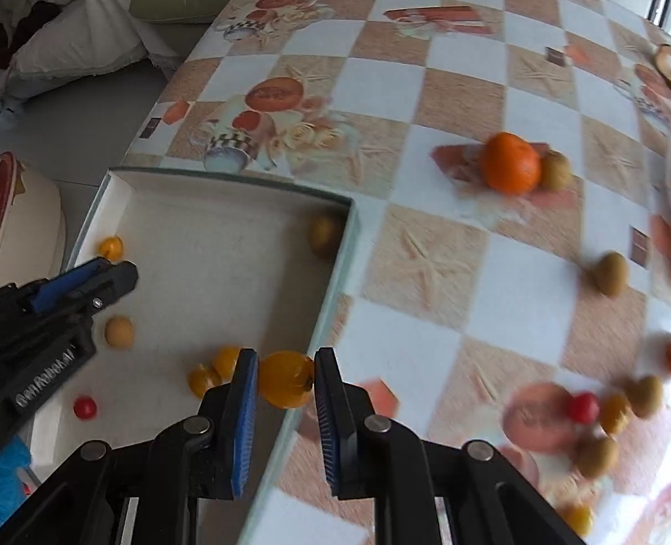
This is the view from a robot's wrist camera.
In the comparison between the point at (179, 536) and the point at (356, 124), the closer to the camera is the point at (179, 536).
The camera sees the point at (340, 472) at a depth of 2.6 in.
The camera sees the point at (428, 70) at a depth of 9.1 in.
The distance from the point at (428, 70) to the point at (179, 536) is 11.7 in.
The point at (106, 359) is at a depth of 8.5 in.
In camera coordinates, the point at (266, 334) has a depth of 7.9 in.
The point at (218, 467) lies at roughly 2.5 in from the camera.
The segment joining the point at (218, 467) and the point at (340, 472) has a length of 1.1 in.
